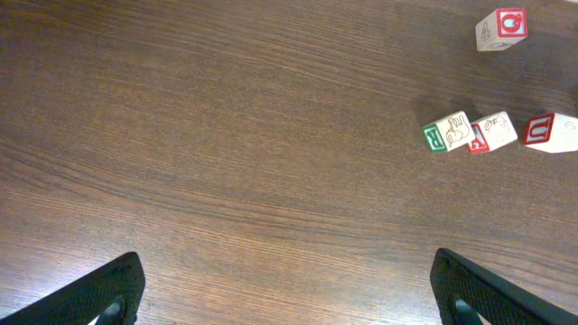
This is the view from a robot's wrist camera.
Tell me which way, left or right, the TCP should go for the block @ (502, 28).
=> From what I can see, right.
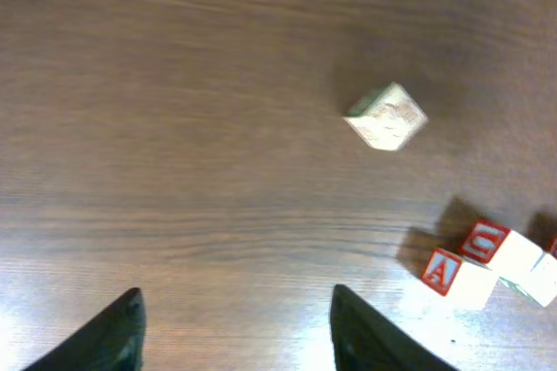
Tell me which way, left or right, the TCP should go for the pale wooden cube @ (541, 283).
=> From what I can see, right.
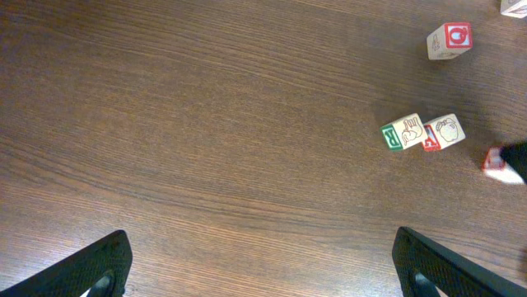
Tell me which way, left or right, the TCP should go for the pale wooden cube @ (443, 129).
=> From what I can see, right.
